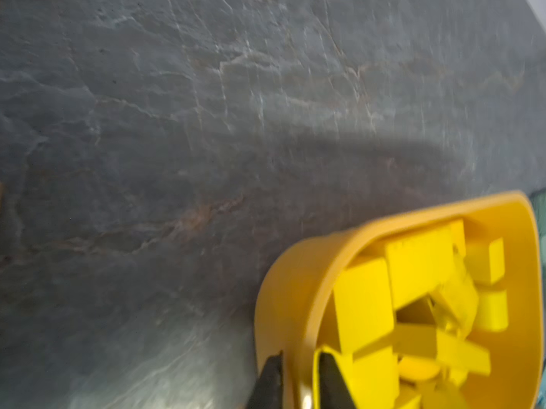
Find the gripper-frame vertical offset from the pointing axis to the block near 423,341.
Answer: Move 3.1 cm down.
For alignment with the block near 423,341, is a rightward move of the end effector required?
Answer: Yes
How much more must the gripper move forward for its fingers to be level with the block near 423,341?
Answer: 3.8 cm ahead.
